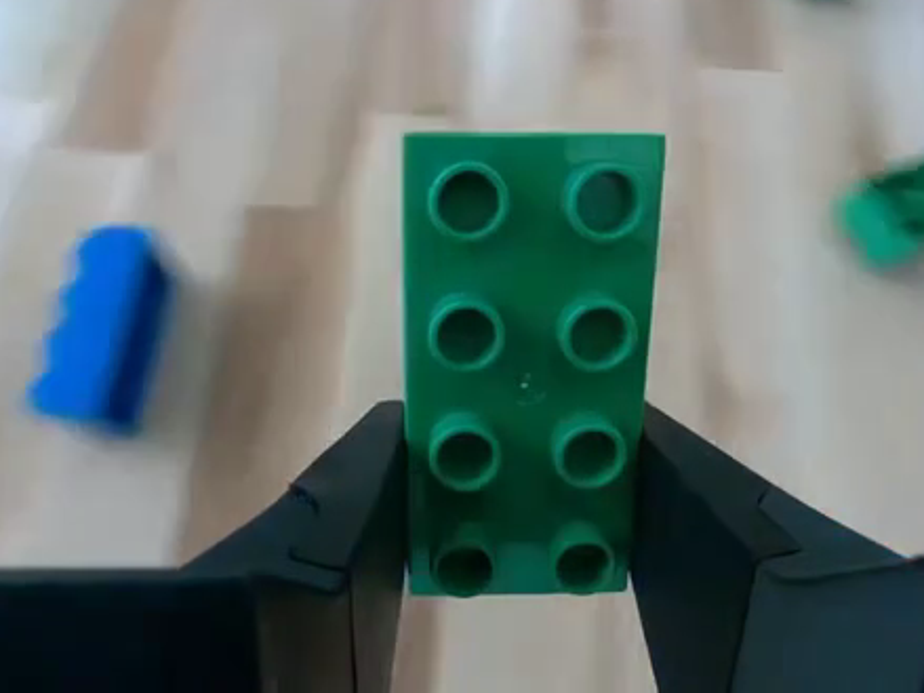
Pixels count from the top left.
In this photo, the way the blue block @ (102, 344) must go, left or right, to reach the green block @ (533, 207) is right.
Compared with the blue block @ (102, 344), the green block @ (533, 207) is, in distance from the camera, closer.
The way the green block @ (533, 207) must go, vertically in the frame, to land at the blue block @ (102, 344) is down.
